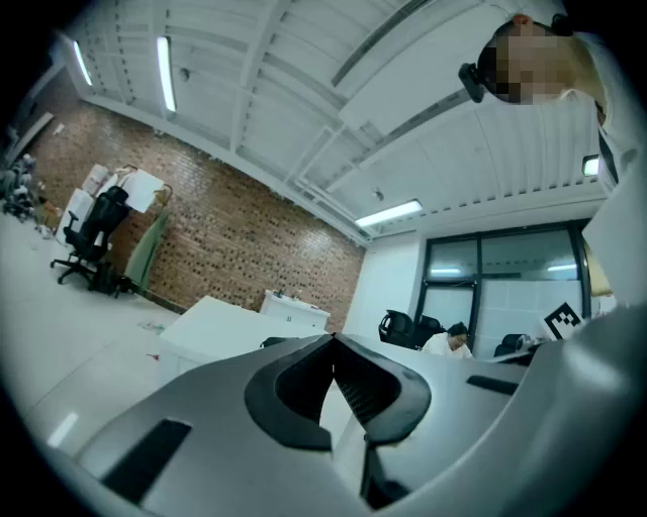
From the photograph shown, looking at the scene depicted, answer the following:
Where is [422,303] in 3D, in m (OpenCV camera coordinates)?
(1.519, 0.721, 2.240)

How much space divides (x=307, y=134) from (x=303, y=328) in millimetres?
2225

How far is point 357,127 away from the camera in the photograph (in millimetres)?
1174

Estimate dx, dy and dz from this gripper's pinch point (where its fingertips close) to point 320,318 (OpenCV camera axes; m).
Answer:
(-0.132, 0.846, 2.127)

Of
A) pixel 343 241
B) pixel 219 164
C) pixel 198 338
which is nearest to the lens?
pixel 198 338

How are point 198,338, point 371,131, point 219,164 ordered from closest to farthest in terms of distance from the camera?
point 198,338, point 371,131, point 219,164

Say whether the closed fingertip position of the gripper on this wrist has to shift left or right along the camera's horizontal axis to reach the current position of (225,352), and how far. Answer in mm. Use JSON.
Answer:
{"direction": "left", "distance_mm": 251}

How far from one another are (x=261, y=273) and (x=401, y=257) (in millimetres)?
2384

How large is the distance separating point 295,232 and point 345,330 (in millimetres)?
2125

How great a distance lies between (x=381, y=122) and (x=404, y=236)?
6.859 feet

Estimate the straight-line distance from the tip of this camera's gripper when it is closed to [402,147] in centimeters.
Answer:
211.7

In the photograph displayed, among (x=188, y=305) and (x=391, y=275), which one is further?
(x=391, y=275)

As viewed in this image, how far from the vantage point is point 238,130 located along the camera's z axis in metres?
1.63

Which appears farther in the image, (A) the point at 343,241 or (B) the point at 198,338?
(A) the point at 343,241

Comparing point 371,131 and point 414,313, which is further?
point 414,313

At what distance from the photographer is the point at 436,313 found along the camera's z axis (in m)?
2.01

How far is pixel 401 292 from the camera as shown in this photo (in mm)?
2321

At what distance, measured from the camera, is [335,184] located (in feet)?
7.23

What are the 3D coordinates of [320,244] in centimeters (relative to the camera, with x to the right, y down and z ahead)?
(-15.3, -27.6, 285.6)

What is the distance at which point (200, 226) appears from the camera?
1.78 m

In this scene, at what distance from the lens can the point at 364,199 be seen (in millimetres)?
2564

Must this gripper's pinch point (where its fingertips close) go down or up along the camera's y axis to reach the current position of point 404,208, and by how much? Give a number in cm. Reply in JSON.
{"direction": "up", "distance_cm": 73.5}

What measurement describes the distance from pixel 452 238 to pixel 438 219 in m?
0.43

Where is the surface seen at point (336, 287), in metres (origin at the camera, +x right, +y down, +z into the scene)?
(0.137, 0.547, 2.978)

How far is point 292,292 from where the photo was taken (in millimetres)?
2499

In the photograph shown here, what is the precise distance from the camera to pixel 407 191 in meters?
2.07

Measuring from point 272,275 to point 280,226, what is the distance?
2.654ft
